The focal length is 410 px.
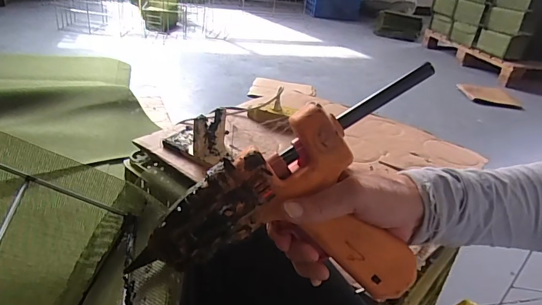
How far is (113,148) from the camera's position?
51.64 inches

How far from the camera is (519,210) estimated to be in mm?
341

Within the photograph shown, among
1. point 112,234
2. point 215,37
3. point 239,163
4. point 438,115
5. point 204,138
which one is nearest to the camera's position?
point 239,163

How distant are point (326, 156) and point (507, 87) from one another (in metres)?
2.639

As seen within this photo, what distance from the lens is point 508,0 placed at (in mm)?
2505

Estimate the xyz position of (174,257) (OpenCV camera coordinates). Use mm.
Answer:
(-69, 75, 285)

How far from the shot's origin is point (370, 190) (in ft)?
0.950

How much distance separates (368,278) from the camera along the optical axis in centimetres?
31.1

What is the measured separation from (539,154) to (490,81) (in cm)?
60.7

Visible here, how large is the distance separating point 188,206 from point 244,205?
4.0 cm

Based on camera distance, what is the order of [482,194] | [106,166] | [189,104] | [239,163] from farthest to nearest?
[189,104]
[106,166]
[482,194]
[239,163]

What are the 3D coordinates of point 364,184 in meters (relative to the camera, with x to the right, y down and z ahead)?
(0.066, 0.023, 0.293)

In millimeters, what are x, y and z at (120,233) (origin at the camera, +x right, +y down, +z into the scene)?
(-139, 75, 368)

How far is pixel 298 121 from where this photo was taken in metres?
0.283

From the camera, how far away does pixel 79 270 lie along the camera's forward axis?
381mm

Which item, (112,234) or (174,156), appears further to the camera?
(174,156)

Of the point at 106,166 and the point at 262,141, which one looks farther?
the point at 106,166

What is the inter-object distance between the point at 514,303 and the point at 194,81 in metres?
1.632

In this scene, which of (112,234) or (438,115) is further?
(438,115)

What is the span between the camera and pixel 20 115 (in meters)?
1.392

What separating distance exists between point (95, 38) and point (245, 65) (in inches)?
37.25

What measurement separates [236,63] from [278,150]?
1632 mm

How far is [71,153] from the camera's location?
1.299 metres
